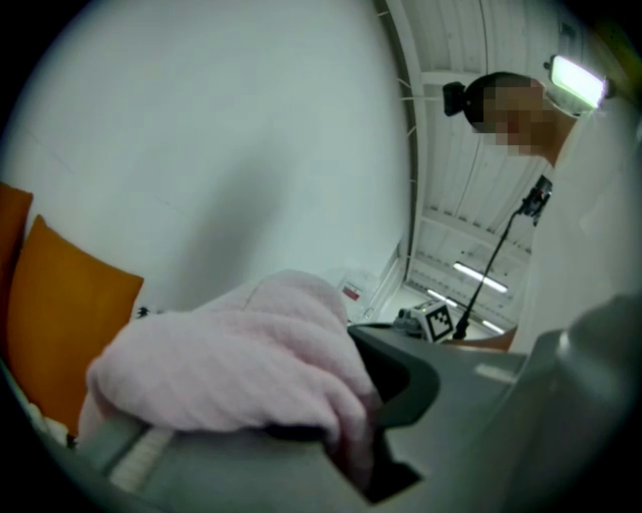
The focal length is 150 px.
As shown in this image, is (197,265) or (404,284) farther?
(404,284)

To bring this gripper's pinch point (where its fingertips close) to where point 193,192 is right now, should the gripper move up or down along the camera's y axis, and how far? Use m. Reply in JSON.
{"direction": "up", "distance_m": 0.278}

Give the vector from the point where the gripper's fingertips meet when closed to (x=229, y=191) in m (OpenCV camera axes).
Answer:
(-0.382, -0.307, 0.405)

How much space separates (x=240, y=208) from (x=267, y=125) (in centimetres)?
37.1

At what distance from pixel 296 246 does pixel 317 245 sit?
0.626ft

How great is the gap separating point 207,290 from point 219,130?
66.0 centimetres

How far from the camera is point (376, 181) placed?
1278mm

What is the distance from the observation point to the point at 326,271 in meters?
1.276

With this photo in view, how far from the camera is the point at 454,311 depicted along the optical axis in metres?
4.673

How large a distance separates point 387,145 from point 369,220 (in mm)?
752

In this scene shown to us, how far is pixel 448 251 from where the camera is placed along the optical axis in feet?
9.979

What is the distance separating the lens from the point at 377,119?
91.2 centimetres

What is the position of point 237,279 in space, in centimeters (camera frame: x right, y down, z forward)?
(-43.4, 11.6, 69.1)

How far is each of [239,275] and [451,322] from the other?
81.4 cm

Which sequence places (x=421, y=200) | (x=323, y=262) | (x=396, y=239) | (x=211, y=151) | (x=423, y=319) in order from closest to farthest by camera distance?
(x=423, y=319), (x=211, y=151), (x=323, y=262), (x=421, y=200), (x=396, y=239)

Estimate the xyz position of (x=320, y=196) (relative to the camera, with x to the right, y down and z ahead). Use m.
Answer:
(-0.022, -0.359, 0.880)

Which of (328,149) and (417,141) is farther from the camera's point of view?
(417,141)

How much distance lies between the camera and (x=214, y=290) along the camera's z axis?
61.5 centimetres

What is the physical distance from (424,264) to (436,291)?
84.47 inches

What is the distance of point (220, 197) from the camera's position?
0.498 metres

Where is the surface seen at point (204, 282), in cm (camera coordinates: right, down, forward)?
(-53.4, 11.7, 56.6)

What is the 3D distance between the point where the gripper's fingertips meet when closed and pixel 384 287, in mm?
4602

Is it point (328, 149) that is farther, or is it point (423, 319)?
point (328, 149)

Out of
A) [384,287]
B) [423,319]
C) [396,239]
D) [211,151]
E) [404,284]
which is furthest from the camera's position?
[404,284]

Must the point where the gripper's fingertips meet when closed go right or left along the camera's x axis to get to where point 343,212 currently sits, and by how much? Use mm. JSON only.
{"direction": "right", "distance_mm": 139}

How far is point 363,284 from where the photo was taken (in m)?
1.393

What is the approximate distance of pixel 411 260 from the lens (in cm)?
424.6
